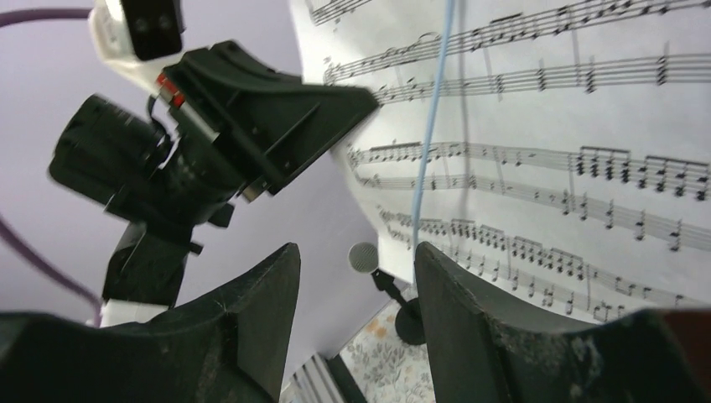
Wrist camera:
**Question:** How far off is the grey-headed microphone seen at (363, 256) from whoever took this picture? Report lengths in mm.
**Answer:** around 565 millimeters

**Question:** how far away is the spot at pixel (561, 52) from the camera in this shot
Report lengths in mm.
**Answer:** around 119 millimeters

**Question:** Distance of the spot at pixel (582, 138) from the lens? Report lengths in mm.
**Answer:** around 128 millimeters

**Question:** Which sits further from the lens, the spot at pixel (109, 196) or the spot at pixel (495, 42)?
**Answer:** the spot at pixel (109, 196)

